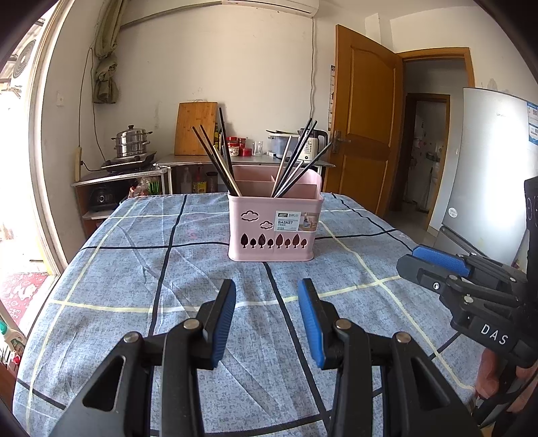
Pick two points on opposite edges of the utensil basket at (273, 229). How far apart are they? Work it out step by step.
True size ≈ 13.9 cm
Edges: (229, 213), (319, 213)
Apparent size = 319 - 229 = 90 px
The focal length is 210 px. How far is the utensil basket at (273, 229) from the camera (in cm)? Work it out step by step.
Distance = focal length × true size / apparent size = 210 × 13.9 / 90 = 32.4 cm
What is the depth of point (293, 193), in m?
0.34
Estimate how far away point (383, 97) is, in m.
1.28
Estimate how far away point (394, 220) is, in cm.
250.4
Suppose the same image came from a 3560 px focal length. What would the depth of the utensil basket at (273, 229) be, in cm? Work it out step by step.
Distance = focal length × true size / apparent size = 3560 × 13.9 / 90 = 549.8 cm
